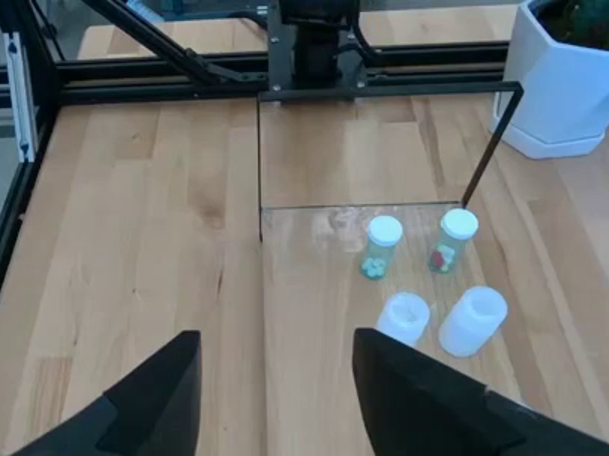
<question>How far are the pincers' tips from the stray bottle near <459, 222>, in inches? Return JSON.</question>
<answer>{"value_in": 13.1}</answer>
